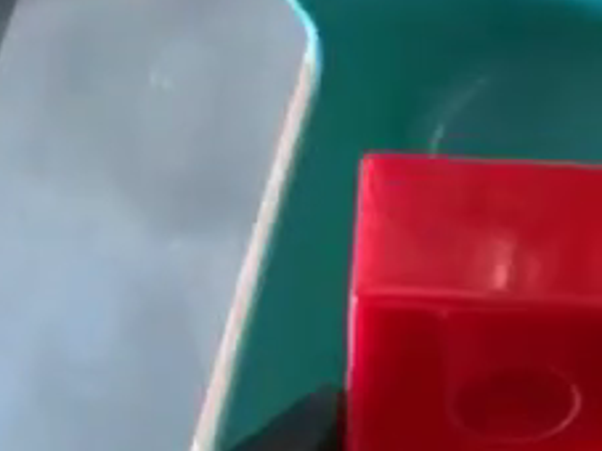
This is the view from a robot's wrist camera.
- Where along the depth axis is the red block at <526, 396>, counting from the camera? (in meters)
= 0.074
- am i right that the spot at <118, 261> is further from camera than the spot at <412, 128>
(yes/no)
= yes
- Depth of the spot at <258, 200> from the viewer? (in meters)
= 1.293
